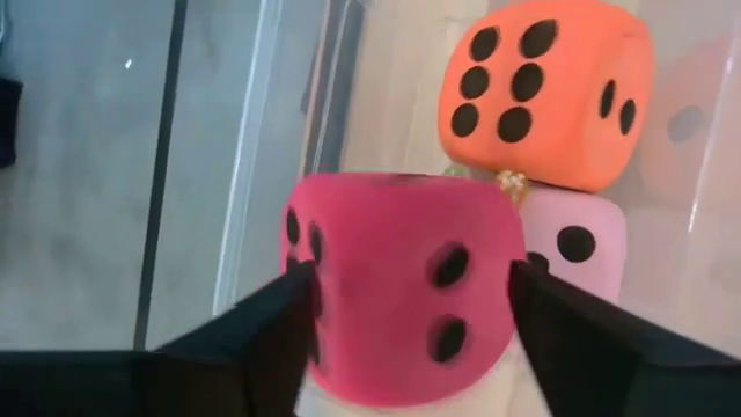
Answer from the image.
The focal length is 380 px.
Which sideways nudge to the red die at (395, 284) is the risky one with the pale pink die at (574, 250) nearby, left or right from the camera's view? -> right
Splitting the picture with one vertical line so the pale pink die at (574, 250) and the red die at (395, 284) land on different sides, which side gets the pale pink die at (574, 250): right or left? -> right
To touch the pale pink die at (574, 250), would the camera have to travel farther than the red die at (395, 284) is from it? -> yes
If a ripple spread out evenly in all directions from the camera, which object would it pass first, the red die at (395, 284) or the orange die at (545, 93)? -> the red die
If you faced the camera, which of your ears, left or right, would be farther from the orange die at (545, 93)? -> right
